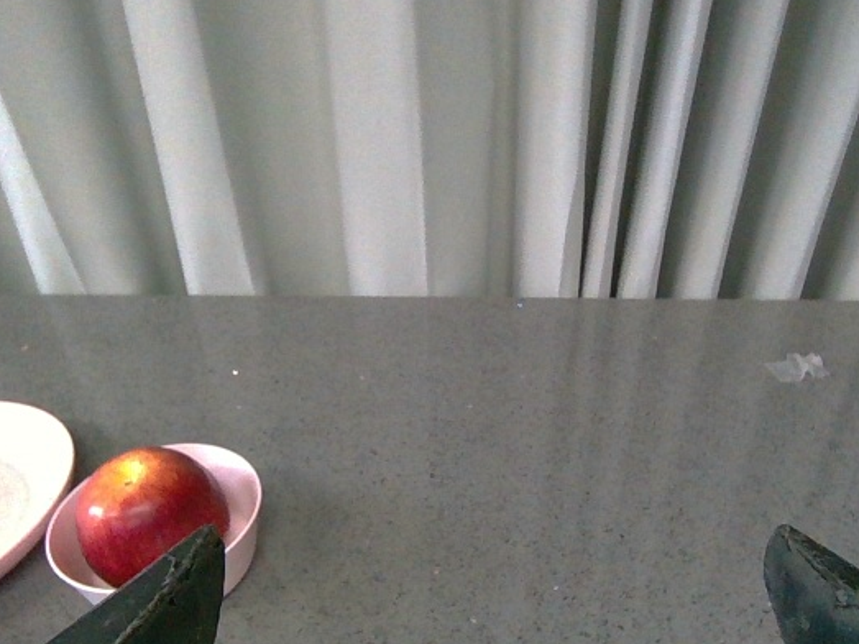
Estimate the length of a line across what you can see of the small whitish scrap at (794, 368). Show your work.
Physical size ~ 5.2 cm
Opposite edges: (766, 368), (823, 368)
Apparent size = 823 - 766 = 57 px
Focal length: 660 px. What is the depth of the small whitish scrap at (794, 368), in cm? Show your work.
Depth = focal length * physical size / apparent size = 660 * 5.2 / 57 = 60.2 cm
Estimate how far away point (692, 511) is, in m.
0.436
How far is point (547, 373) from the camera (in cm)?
58.5
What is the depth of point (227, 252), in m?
0.697
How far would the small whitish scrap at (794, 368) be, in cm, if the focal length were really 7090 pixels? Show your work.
Depth = focal length * physical size / apparent size = 7090 * 5.2 / 57 = 646.8 cm
